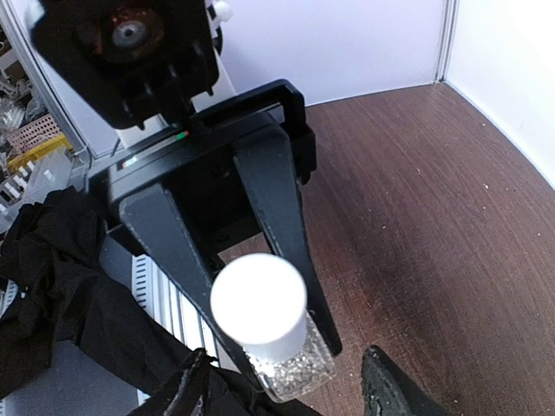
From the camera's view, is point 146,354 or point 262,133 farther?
point 146,354

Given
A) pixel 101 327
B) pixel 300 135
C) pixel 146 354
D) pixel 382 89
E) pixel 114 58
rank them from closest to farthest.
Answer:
pixel 114 58, pixel 300 135, pixel 146 354, pixel 101 327, pixel 382 89

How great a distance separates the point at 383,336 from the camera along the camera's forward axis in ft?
1.126

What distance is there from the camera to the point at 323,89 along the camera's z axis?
2.313 ft

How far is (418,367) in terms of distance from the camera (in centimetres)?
30.9

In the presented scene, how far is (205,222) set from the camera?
0.410 feet

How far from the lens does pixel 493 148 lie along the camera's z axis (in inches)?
20.63

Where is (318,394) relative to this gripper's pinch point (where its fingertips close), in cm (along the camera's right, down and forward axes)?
(4.4, 17.7, 21.6)

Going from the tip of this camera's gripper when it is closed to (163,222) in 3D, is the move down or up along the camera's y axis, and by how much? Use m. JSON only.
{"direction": "up", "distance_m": 0.049}

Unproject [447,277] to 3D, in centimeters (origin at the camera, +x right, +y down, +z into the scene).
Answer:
(24.3, 10.5, 37.7)

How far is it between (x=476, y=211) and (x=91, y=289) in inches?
24.91

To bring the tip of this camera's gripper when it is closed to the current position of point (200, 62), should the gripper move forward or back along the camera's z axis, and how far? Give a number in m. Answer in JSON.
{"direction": "back", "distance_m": 0.026}

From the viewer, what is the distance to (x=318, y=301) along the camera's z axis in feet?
0.279

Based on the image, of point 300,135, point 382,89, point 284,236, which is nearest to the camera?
point 284,236

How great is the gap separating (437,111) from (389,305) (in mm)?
496

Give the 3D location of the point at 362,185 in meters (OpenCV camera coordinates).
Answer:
(0.143, -0.037, 0.504)

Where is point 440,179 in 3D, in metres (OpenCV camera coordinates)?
(0.295, -0.048, 0.489)

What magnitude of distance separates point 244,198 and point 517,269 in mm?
469

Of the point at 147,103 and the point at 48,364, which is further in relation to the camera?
the point at 48,364

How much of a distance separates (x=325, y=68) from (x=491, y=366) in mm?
690

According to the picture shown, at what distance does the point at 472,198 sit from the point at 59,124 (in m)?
0.893

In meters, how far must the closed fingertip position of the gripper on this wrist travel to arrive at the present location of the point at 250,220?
0.070

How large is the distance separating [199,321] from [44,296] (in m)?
0.295

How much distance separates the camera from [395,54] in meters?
0.668

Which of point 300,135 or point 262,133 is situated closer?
point 262,133

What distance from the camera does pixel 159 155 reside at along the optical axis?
0.101 metres

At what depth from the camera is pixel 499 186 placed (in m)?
0.460
